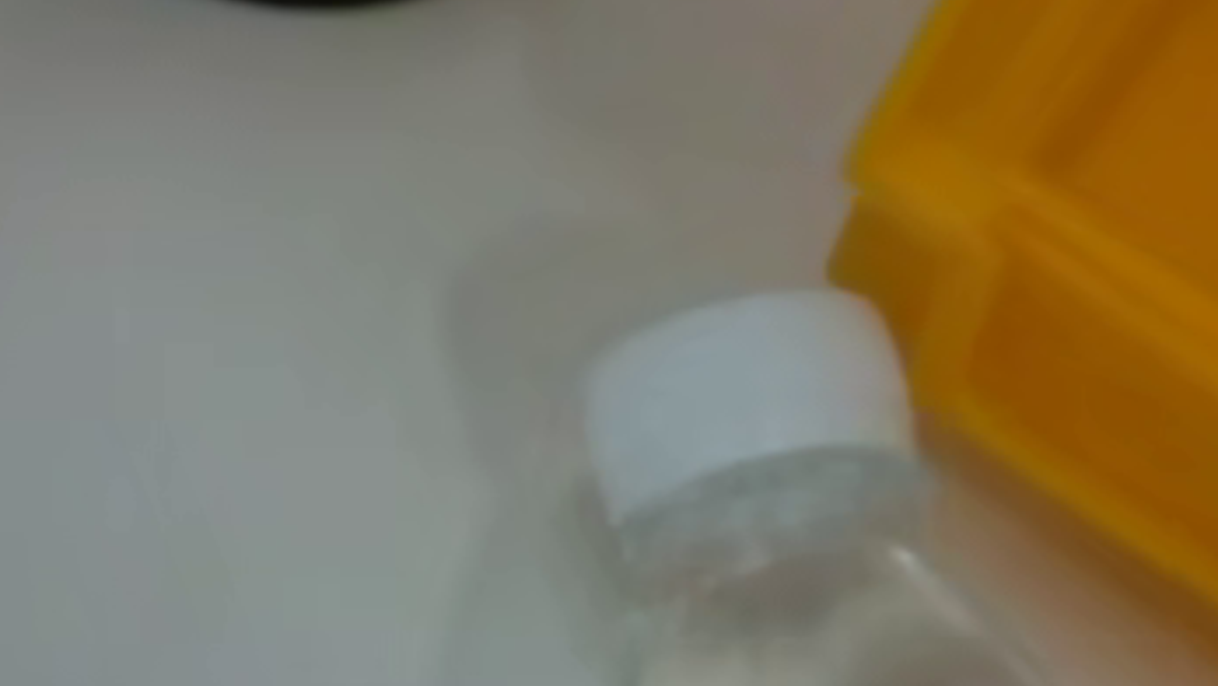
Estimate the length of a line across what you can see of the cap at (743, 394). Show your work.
Actual size ≈ 3.0 cm
Edges: (589, 428), (897, 361)
Size in the image = √((897 - 589)² + (428 - 361)²) = 315 px
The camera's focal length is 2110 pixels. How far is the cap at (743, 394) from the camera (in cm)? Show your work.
Distance from the camera = focal length × actual size / size in the image = 2110 × 3.0 / 315 = 20.1 cm
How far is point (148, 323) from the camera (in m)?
0.242
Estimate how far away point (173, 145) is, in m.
0.249
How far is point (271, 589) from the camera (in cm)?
23.5
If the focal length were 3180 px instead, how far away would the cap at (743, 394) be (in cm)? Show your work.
Distance from the camera = focal length × actual size / size in the image = 3180 × 3.0 / 315 = 30.3 cm
